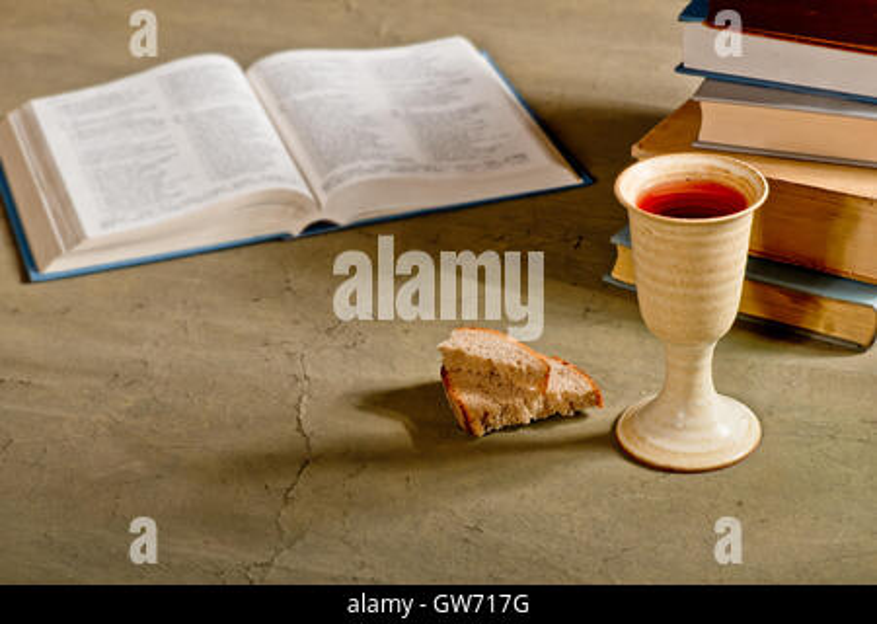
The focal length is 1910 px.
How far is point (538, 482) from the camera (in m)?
1.015
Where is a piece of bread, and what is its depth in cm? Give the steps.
Position in the image: (507, 383)
Endpoints: (443, 369), (601, 400)
Size in the image = √((601 − 443)² + (400 − 369)²) = 161 px
Physical size ≈ 8.8 cm
Distance from the camera = focal length × physical size / size in the image = 1910 × 8.8 / 161 = 104.4 cm
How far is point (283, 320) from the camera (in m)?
1.154
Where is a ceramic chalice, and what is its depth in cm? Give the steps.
Position in the image: (690, 303)
Endpoints: (686, 470), (690, 155)
Size in the image = √((690 − 686)² + (470 − 155)²) = 315 px
Physical size ≈ 16.1 cm
Distance from the camera = focal length × physical size / size in the image = 1910 × 16.1 / 315 = 97.6 cm
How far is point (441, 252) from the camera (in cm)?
121.3
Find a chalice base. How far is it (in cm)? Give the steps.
Position in the image: (688, 441)
Endpoints: (616, 437), (761, 435)
Size in the image = √((761 − 616)² + (437 − 435)²) = 145 px
Physical size ≈ 7.7 cm
Distance from the camera = focal length × physical size / size in the image = 1910 × 7.7 / 145 = 101.4 cm
